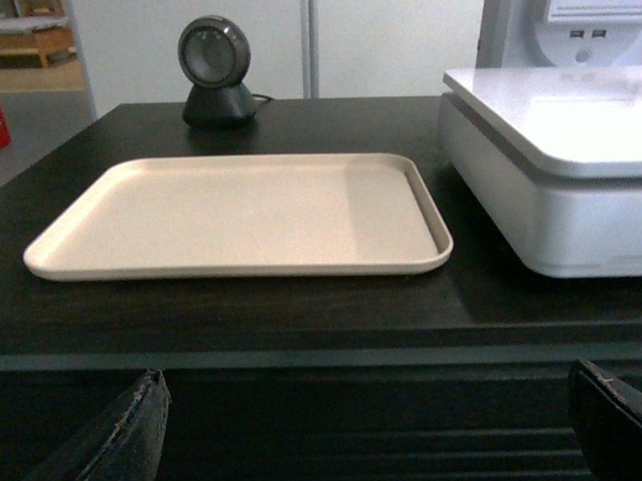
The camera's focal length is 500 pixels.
* **the surface at x=176, y=200 rearward offset from the surface at x=600, y=210 (cm):** 16.6
* **the small round black scanner @ x=213, y=69 rearward offset from the surface at x=309, y=421 (cm):** 34.5
* **the surface at x=224, y=144 rearward offset from the surface at x=463, y=380 (cm):** 29.9
* **camera-to-surface at x=405, y=430 distance (cm):** 31.3
* **the surface at x=443, y=381 z-depth (cm):** 29.6
